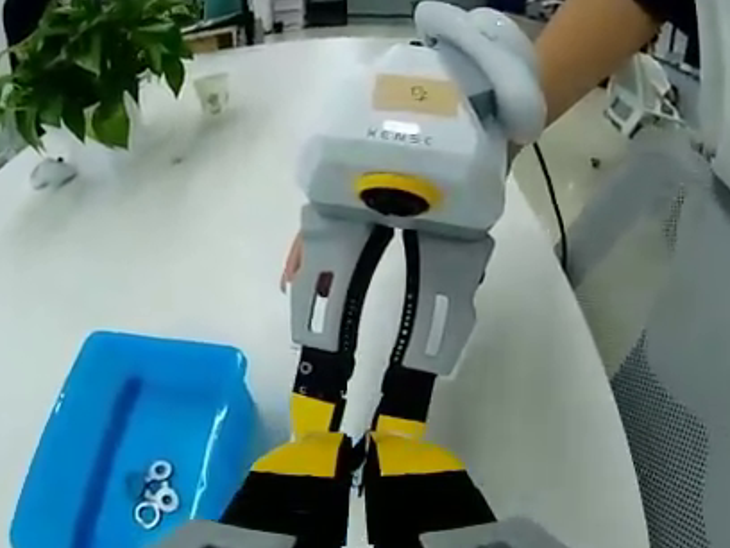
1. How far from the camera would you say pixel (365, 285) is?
16.9 centimetres
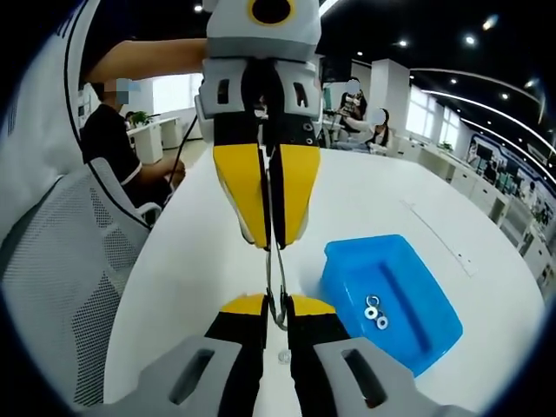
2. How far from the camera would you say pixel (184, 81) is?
312.8 centimetres
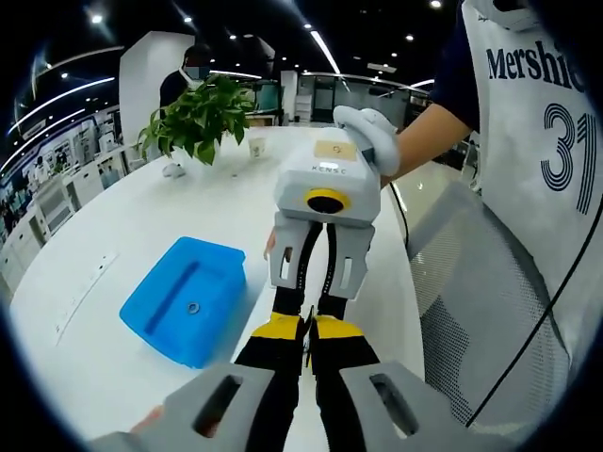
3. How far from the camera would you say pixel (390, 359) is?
18.2 centimetres
